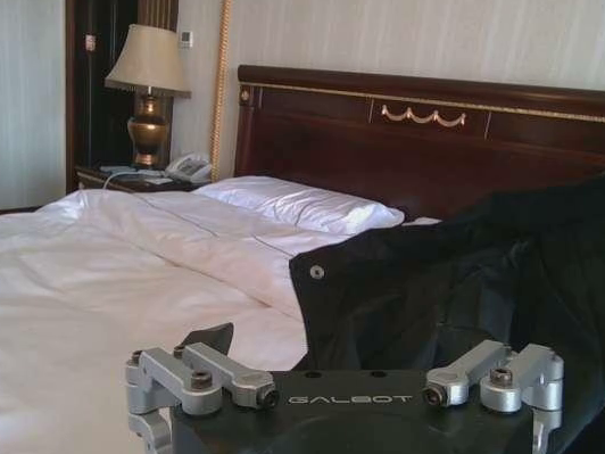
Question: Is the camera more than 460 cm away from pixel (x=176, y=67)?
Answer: no

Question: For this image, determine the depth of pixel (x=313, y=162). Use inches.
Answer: Estimated at 83.1 in.

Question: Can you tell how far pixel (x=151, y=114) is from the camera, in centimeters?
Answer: The depth is 242.1 cm.

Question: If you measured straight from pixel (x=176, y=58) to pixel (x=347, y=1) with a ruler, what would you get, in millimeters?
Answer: Approximately 939 mm.

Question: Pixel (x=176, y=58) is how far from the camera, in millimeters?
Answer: 2332 mm.

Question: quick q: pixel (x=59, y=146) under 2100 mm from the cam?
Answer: no

